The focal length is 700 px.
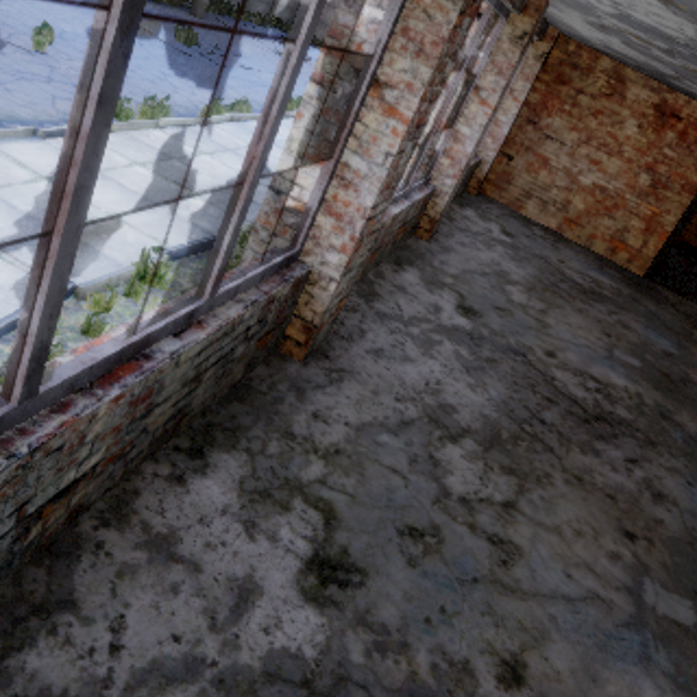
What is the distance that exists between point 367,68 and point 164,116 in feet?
32.9

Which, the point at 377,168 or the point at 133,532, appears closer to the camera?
the point at 133,532

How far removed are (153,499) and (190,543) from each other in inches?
11.9

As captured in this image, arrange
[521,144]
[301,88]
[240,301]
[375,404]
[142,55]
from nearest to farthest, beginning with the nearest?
[240,301]
[375,404]
[521,144]
[142,55]
[301,88]

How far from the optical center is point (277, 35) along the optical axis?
31.7 m

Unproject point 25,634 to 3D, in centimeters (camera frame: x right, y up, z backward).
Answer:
(-116, -104, -266)

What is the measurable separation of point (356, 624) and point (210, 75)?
1779cm

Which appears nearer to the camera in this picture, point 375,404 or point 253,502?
point 253,502

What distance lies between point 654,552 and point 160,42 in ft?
62.6

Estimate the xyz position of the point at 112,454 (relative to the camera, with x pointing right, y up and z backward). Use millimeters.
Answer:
(-1024, -458, -3164)

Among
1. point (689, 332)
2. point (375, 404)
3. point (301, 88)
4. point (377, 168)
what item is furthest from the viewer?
point (301, 88)

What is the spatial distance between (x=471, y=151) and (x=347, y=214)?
4.50 meters

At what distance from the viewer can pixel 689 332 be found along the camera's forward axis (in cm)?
1090

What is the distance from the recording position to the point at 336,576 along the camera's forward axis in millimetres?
3486

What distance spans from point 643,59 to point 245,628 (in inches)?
368

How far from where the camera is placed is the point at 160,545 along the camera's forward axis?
10.6ft

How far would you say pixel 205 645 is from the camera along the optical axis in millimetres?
2897

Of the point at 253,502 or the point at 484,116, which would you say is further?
the point at 484,116

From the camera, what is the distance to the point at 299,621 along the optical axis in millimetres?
3172

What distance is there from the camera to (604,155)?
1269cm

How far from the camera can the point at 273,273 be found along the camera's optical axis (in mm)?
4445

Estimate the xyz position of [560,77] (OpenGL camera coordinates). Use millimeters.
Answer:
(3960, 5029, -12479)

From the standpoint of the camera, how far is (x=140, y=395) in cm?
311
